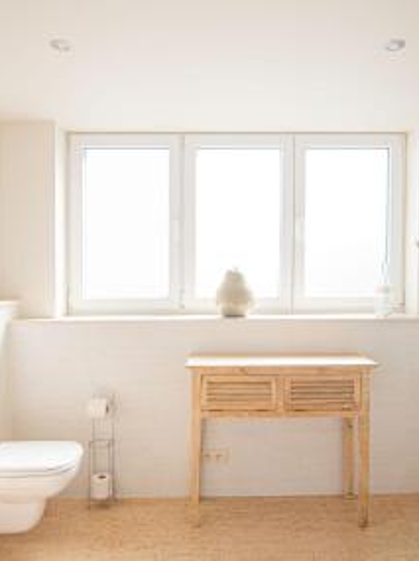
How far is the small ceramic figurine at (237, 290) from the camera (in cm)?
272.1
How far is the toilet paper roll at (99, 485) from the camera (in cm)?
253.9
